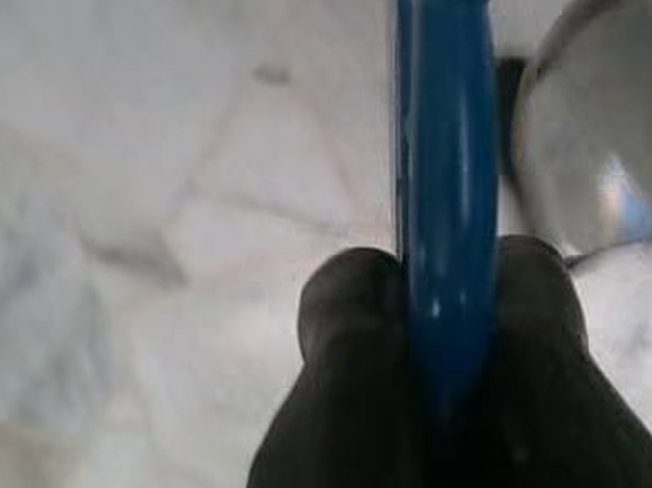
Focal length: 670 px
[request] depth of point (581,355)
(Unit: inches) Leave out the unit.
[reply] 3
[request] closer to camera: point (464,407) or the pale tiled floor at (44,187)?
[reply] point (464,407)
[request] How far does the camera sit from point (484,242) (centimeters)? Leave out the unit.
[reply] 7
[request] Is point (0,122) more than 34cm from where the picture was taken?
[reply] yes
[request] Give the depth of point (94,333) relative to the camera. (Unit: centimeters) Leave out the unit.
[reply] 73
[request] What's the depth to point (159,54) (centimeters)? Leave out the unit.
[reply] 63
